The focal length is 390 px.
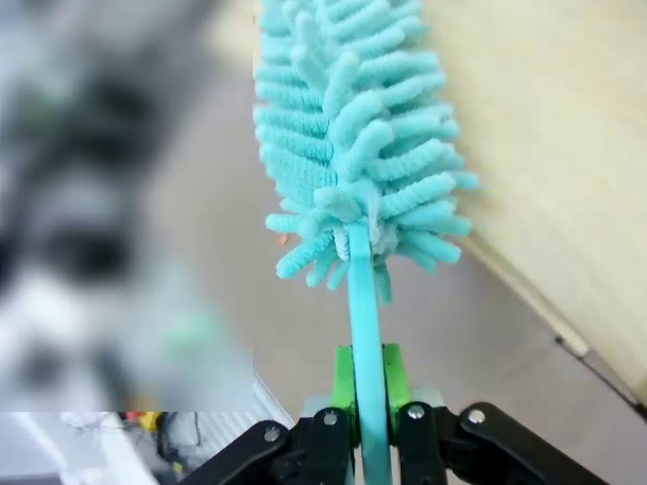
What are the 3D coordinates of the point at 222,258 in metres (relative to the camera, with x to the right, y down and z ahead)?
(-0.179, 0.028, 0.668)

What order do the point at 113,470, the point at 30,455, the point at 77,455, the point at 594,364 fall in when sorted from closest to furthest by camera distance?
the point at 594,364 < the point at 30,455 < the point at 77,455 < the point at 113,470

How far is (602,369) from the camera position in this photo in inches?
14.60

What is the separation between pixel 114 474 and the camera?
2.598 ft

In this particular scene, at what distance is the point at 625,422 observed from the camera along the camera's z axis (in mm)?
341

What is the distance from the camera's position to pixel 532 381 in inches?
16.26

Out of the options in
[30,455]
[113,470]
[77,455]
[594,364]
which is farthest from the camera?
[113,470]

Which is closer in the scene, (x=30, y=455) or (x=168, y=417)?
(x=30, y=455)

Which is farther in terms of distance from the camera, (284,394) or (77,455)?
(77,455)

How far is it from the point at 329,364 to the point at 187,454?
559mm

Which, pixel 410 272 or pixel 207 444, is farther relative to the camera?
pixel 207 444

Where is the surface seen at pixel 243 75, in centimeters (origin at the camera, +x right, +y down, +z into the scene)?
(-15.6, -32.9, 70.3)

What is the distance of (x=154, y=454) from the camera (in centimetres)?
83.7

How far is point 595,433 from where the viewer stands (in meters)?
0.359

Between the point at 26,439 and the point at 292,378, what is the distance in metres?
0.686

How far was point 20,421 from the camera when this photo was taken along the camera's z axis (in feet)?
2.184

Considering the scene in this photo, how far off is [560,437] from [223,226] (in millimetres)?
627

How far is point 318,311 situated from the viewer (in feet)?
1.858

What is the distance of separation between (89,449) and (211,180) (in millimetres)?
762

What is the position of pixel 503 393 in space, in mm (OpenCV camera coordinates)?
(229, 189, 428)

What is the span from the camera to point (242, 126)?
2.248ft

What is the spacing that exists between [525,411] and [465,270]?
20.2 cm

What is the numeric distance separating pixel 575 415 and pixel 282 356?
438mm
